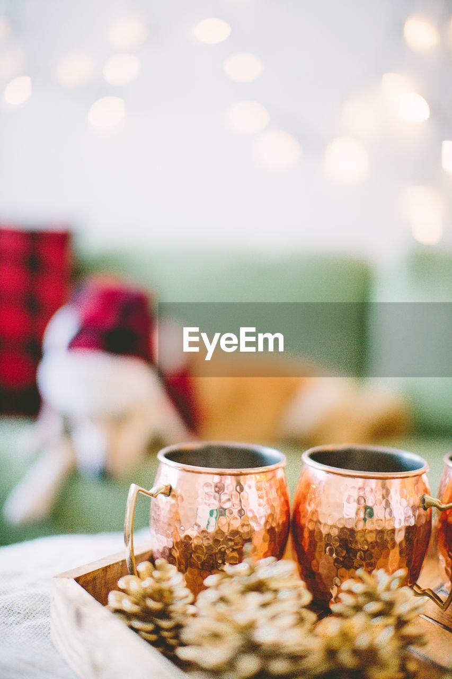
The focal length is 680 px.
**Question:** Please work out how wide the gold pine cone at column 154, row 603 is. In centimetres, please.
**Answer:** 5.8 cm.

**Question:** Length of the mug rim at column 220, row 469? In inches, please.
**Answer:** 3.4 in.

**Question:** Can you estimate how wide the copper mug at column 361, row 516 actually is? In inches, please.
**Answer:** 4.2 in.

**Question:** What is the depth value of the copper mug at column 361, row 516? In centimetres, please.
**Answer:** 42.5 cm.

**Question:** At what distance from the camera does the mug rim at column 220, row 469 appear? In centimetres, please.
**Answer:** 43.3 cm.

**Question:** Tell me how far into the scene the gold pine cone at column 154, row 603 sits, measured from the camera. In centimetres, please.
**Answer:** 41.8 cm.

